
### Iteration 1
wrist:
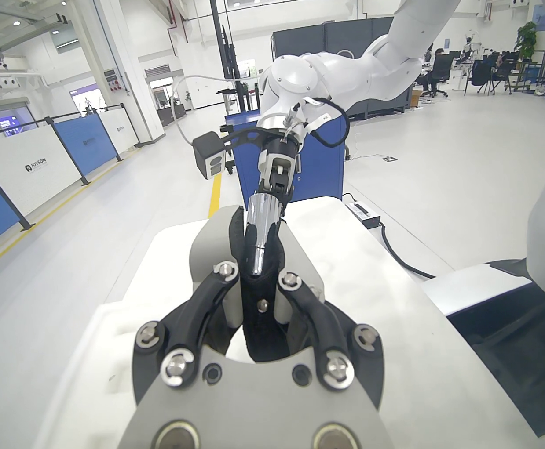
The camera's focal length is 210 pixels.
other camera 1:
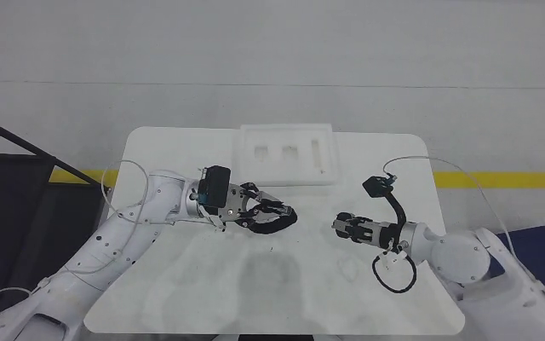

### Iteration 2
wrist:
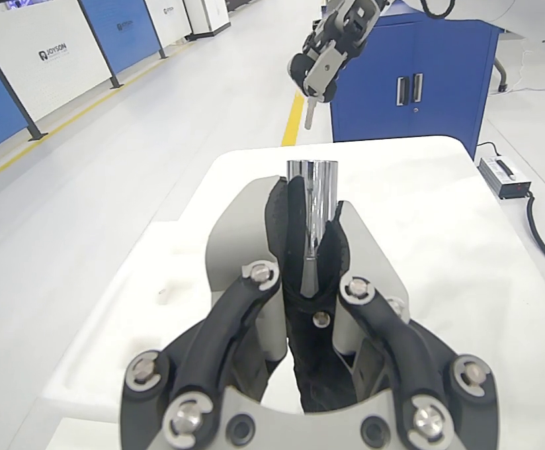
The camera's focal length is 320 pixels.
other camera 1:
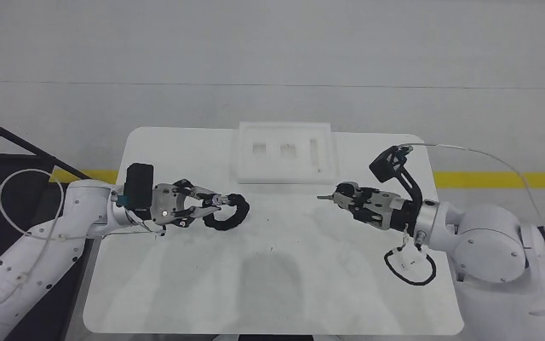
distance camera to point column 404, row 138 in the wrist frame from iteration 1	10 feet
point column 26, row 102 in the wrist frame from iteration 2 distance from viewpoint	10 feet
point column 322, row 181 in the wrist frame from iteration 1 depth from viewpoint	4 feet
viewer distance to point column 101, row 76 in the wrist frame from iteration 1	14 feet
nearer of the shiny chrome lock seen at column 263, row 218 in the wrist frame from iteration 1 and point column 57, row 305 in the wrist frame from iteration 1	the shiny chrome lock seen at column 263, row 218 in the wrist frame from iteration 1
